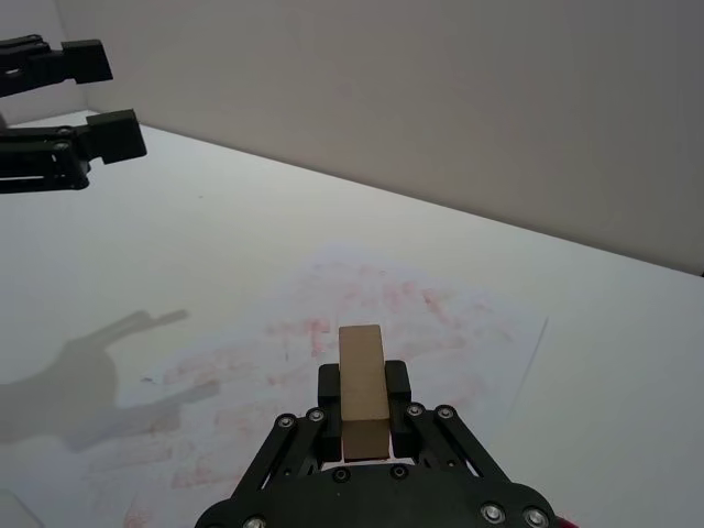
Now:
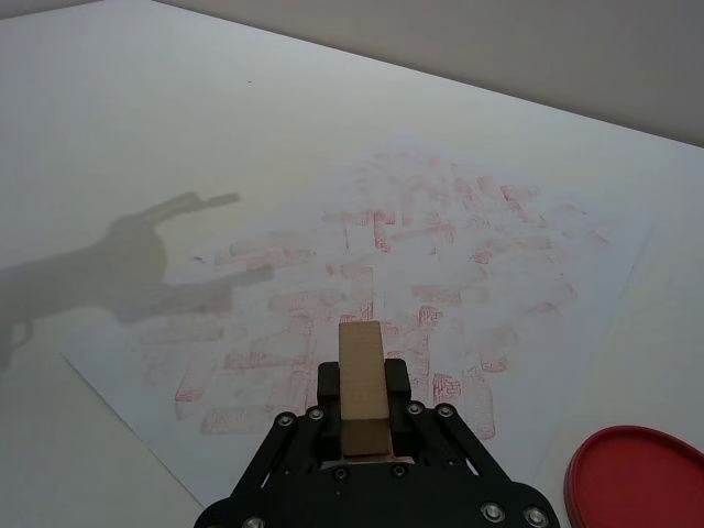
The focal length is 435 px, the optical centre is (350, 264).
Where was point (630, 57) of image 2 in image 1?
[518, 176]
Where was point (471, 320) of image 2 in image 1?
hidden
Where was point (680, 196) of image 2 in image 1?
[568, 290]
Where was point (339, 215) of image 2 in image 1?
[279, 326]
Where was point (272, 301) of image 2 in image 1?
[218, 416]
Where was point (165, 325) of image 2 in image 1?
[115, 448]
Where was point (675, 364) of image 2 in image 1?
[569, 445]
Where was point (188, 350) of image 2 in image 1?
[137, 473]
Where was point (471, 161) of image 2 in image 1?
[396, 267]
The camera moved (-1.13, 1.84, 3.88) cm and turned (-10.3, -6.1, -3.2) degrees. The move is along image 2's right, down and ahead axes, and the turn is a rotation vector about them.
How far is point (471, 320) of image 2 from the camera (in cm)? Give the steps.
Match in image 1: hidden, so can't triangulate
Estimated depth ≈ 22.8 cm
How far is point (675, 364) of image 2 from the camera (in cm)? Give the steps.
Match in image 1: (569, 445)
Lens distortion: small
Without the rotation = (569, 445) rotated by (10.3, 6.1, 3.2) degrees = (606, 379)
Parallax in x = 606 - 675 = -69 px
Pixels from centre = 606 - 350 = 256 px
Depth = (focal length · move right - pixels from centre · move ahead) / parallax = (435 · (-1.13) - 256 · 3.88) / (-69) = (-491.55 - 993.28) / (-69) = -1484.83 / (-69) = 21.5 cm
